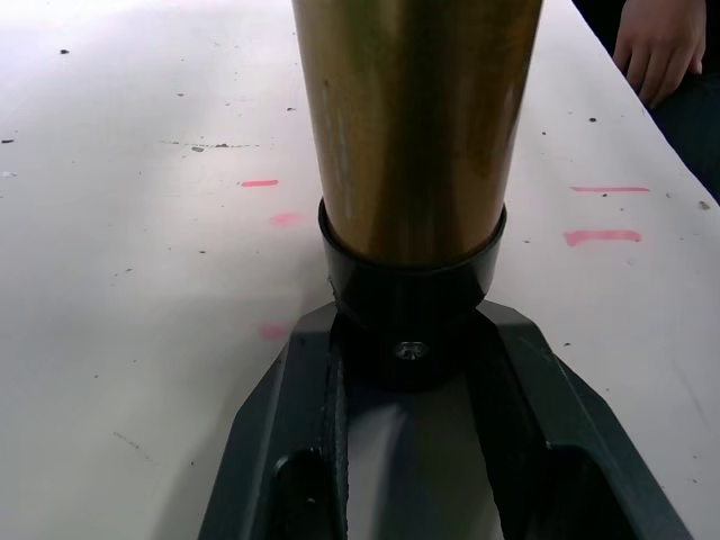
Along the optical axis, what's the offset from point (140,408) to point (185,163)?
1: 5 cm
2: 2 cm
1: 5 cm
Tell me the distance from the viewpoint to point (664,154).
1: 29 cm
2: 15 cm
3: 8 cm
2: 15 cm
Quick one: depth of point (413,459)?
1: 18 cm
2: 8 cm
2: 8 cm
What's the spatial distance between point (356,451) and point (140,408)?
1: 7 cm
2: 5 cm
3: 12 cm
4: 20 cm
2: 5 cm
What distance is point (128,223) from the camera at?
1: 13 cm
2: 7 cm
1: 13 cm
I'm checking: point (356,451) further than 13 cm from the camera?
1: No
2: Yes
1: No
